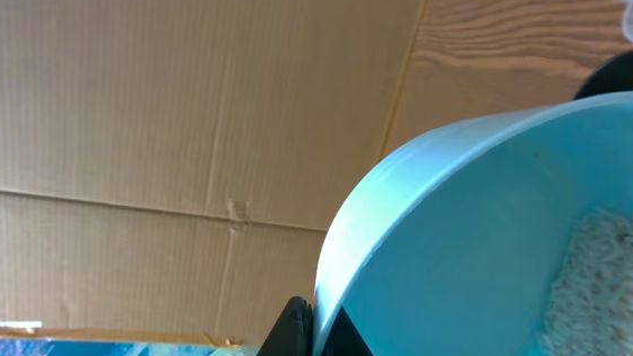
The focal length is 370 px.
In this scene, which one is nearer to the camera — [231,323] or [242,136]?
[242,136]

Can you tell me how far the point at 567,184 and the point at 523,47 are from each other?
19.5 centimetres

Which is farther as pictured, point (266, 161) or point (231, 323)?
point (231, 323)

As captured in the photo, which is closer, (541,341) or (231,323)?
(541,341)

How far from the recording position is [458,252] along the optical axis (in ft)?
0.444

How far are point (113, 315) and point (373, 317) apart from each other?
497 millimetres

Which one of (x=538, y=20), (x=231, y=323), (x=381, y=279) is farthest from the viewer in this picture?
(x=231, y=323)

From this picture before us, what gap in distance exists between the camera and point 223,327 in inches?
21.35

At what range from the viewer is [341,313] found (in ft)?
0.262

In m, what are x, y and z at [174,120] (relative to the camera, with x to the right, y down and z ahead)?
(-0.170, -0.068, 0.434)

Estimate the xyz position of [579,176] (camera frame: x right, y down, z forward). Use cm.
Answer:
(9.2, 0.0, 12.7)

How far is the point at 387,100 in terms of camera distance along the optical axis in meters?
0.480

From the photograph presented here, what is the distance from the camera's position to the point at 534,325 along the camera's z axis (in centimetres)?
14.9

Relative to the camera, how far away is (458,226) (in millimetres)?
131

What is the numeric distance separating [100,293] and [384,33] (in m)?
0.505

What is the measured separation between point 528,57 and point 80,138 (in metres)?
0.458

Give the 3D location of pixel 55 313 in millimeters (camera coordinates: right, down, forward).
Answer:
(-354, 184, 479)

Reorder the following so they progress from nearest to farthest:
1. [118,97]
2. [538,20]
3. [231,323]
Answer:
[538,20]
[118,97]
[231,323]

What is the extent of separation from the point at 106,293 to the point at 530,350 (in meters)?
0.511

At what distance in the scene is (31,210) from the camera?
1.415ft

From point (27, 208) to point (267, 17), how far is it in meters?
0.367

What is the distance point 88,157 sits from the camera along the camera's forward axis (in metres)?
0.426

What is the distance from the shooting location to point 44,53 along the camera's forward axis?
1.260ft
